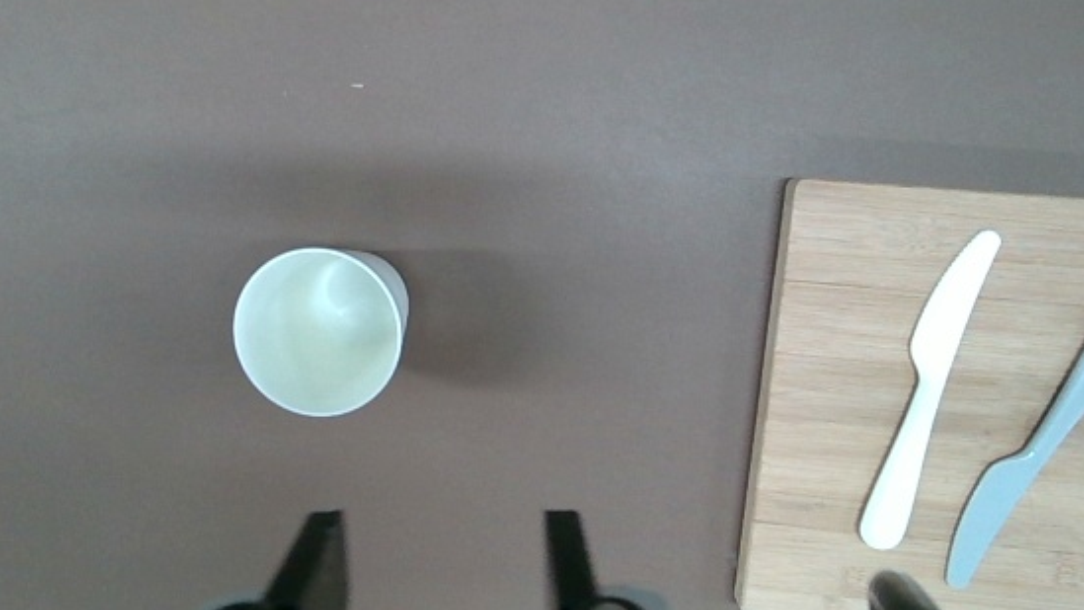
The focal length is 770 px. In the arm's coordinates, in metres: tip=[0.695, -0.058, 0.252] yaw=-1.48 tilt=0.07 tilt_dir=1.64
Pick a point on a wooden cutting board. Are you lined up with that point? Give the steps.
Wooden cutting board: pixel (867, 247)
Going straight down, the gripper lands at: (502, 327)
Error right in the picture ≈ 0.186 m
Error up in the picture ≈ 0.042 m
Picture right, in the arm's axes = (cos(yaw), sin(yaw)) = (cos(-1.48), sin(-1.48)) = (0.091, -0.996)
Picture up, in the arm's axes = (-sin(yaw), cos(yaw)) = (0.996, 0.091)
Move = error right × picture right + error up × picture up = 0.186 × (0.091, -0.996) + 0.042 × (0.996, 0.091) = (0.059, -0.181) m
New position = tip + move = (0.695, -0.058) + (0.059, -0.181) = (0.754, -0.239) m
Distance to move = √(0.059² + (-0.181)²) = 0.190 m
Lined up (within 0.02 m)? 0.190 ≥ 0.02, so no
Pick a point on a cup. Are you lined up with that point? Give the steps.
Cup: pixel (322, 314)
Going straight down, the gripper lands at: (502, 327)
Error right in the picture ≈ -0.095 m
Error up in the picture ≈ 0.009 m
Picture right, in the arm's axes = (cos(yaw), sin(yaw)) = (cos(-1.48), sin(-1.48)) = (0.091, -0.996)
Picture up, in the arm's axes = (-sin(yaw), cos(yaw)) = (0.996, 0.091)
Move = error right × picture right + error up × picture up = -0.095 × (0.091, -0.996) + 0.009 × (0.996, 0.091) = (0.000, 0.095) m
New position = tip + move = (0.695, -0.058) + (0.000, 0.095) = (0.695, 0.037) m
Distance to move = √(0.000² + 0.095²) = 0.095 m
Lined up (within 0.02 m)? 0.095 ≥ 0.02, so no
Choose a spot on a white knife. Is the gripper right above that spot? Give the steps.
White knife: pixel (946, 314)
Going straight down, the gripper lands at: (502, 327)
Error right in the picture ≈ 0.225 m
Error up in the picture ≈ 0.008 m
Picture right, in the arm's axes = (cos(yaw), sin(yaw)) = (cos(-1.48), sin(-1.48)) = (0.091, -0.996)
Picture up, in the arm's axes = (-sin(yaw), cos(yaw)) = (0.996, 0.091)
Move = error right × picture right + error up × picture up = 0.225 × (0.091, -0.996) + 0.008 × (0.996, 0.091) = (0.028, -0.223) m
New position = tip + move = (0.695, -0.058) + (0.028, -0.223) = (0.723, -0.281) m
Distance to move = √(0.028² + (-0.223)²) = 0.225 m
Lined up (within 0.02 m)? 0.225 ≥ 0.02, so no
